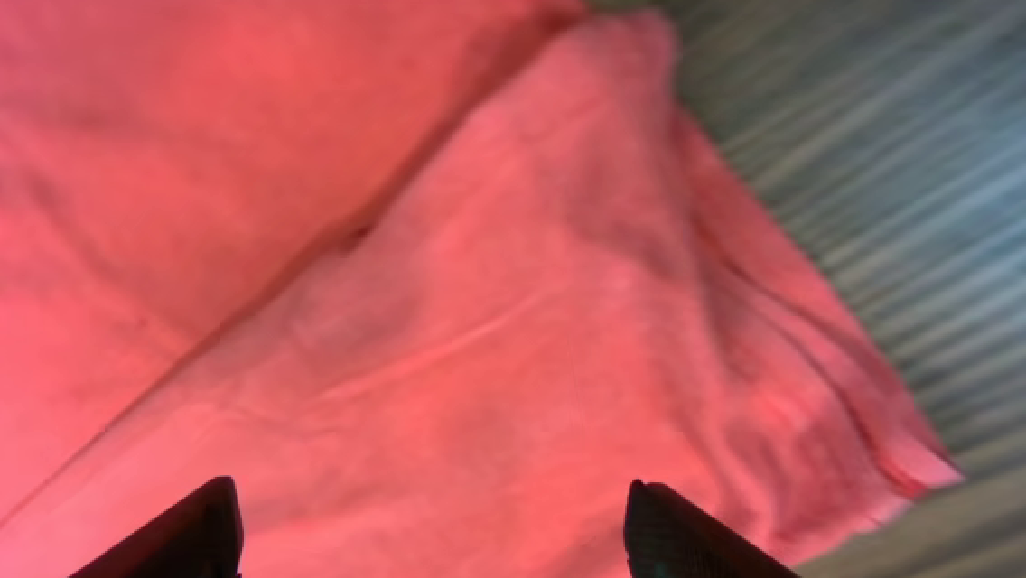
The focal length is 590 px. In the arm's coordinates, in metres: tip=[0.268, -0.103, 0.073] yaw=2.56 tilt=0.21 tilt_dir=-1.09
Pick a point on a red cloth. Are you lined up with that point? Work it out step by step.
Red cloth: pixel (573, 333)
Where the gripper would land: (500, 322)
Gap right in the picture ≈ 0.021 m
Gap up in the picture ≈ -0.002 m
Picture right, in the arm's axes = (cos(yaw), sin(yaw)) = (cos(2.56), sin(2.56)) = (-0.836, 0.549)
Picture up, in the arm's axes = (-sin(yaw), cos(yaw)) = (-0.549, -0.836)
Move = gap right · picture right + gap up · picture up = 0.021 · (-0.836, 0.549) + (-0.002) · (-0.549, -0.836) = (-0.016, 0.013) m
New position = tip + move = (0.268, -0.103) + (-0.016, 0.013) = (0.252, -0.090) m
Distance to move = √((-0.016)² + 0.013²) = 0.021 m
Lined up (within 0.02 m)? 0.021 ≥ 0.02, so no
